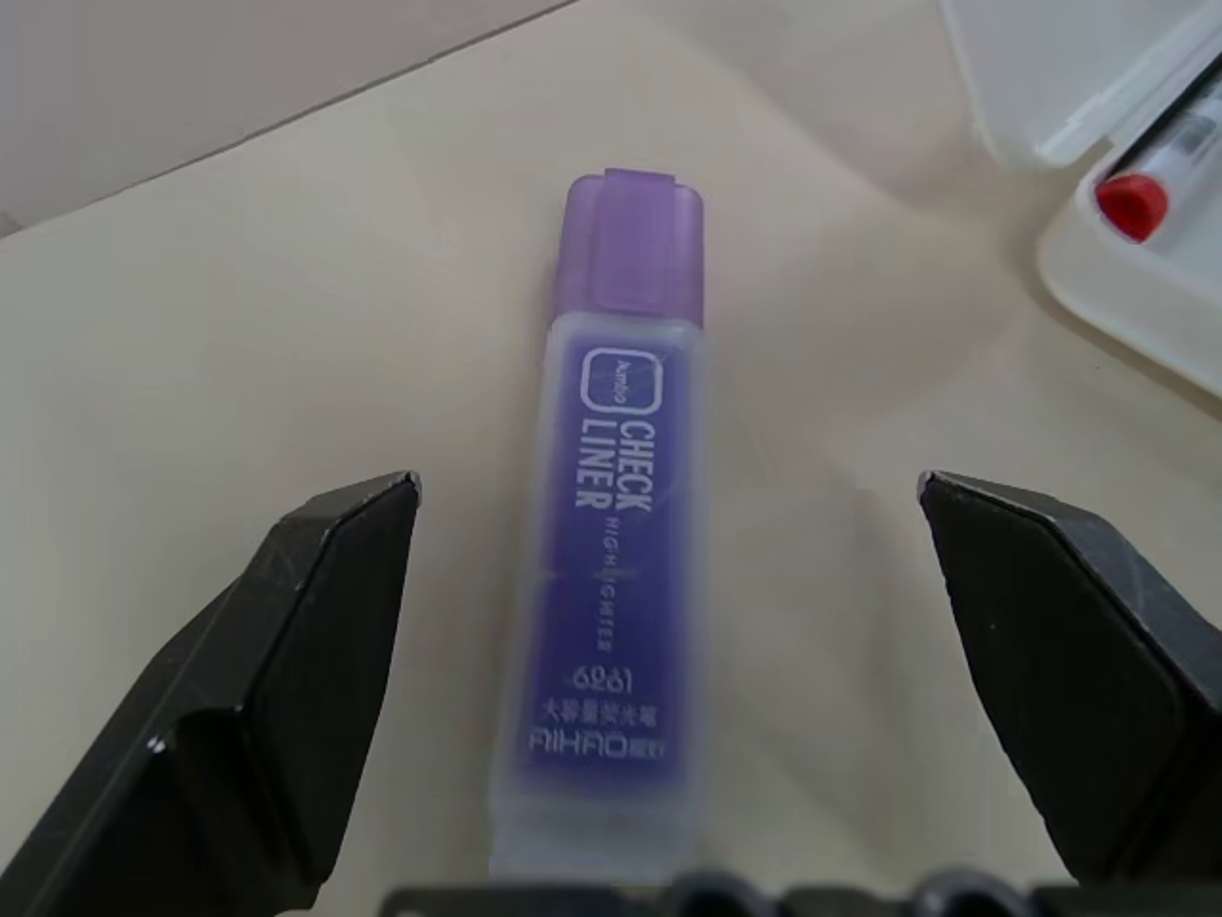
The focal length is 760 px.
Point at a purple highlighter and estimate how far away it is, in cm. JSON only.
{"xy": [596, 778], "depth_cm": 8.6}
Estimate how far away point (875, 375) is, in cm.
13.5
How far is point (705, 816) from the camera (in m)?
0.10
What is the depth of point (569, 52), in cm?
18.6
